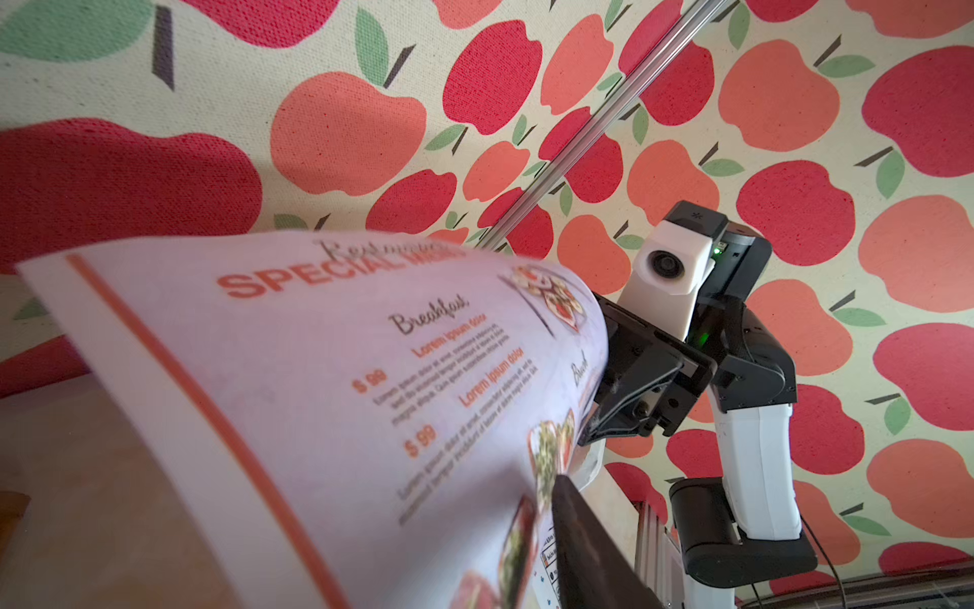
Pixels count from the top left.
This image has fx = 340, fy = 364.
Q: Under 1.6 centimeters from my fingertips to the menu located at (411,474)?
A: no
